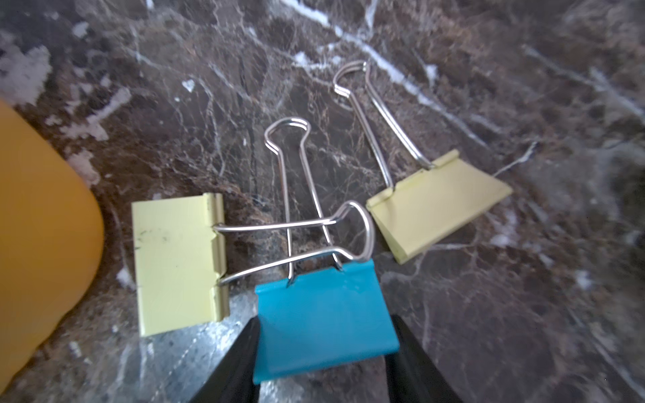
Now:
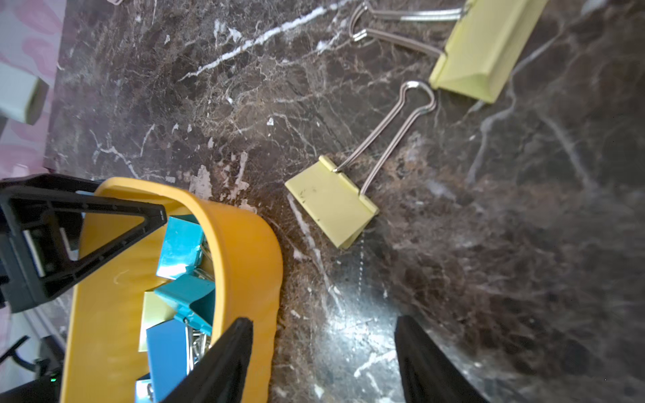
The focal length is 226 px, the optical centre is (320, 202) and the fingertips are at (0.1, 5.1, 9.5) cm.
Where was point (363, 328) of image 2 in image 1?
out of view
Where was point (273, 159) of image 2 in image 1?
[164, 134]
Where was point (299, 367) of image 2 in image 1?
out of view
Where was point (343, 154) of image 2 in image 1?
[251, 201]
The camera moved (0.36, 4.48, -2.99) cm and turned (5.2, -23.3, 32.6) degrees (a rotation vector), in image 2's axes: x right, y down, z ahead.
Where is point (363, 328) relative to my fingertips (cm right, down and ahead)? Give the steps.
Match in image 1: out of view, so can't triangulate
Estimated depth ≈ 13.9 cm
Right of the camera ≈ 2.7 cm
Down from the camera ≈ 7.2 cm
Offset = (right, down, depth) − fingertips = (2.7, 7.2, 13.9) − (0.1, 5.1, 9.5) = (2.6, 2.1, 4.4) cm
If I closed now, would that point be between the fingertips? no
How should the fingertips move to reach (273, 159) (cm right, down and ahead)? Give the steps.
Match in image 1: (164, 134)
Lens distortion: small
With the camera's turn undone = (164, 134) rotated by (-5.2, 23.3, -32.6) degrees = (268, 219)
Disparity in y = 219 − 159 = 60 px
Pixels from centre = 219 − 202 = 17 px
Depth = (focal length × move down − pixels from centre × move ahead) / disparity = (226 × 4.48 − 17 × (-2.99)) / 60 = (1012.48 − (-50.83)) / 60 = 1063.31 / 60 = 17.7 cm
Right of the camera ≈ -3.6 cm
Down from the camera ≈ -3.2 cm
Offset = (right, down, depth) − fingertips = (-3.6, -3.2, 17.7) − (0.1, 5.1, 9.5) = (-3.7, -8.3, 8.2) cm
If I closed now, would that point be between the fingertips? no
